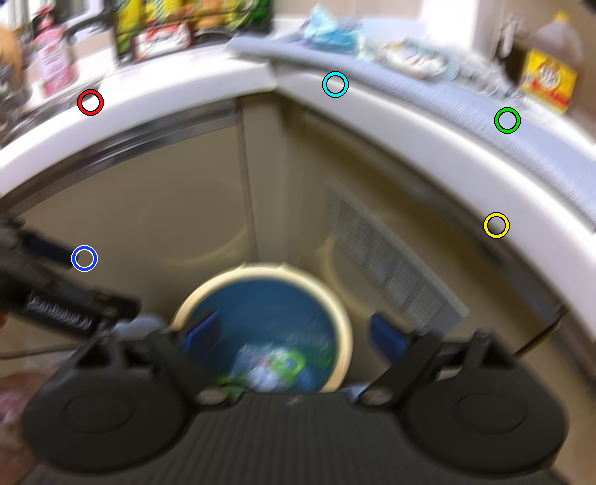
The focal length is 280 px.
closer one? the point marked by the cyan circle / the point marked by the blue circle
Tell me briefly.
Going with the point marked by the cyan circle.

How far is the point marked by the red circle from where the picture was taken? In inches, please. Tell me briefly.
Approximately 9.7 in.

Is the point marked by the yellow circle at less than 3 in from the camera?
No.

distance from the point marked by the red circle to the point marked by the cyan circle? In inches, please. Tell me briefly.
They're about 12.0 in apart.

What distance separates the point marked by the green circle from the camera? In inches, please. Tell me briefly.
I'd estimate 7.4 in.

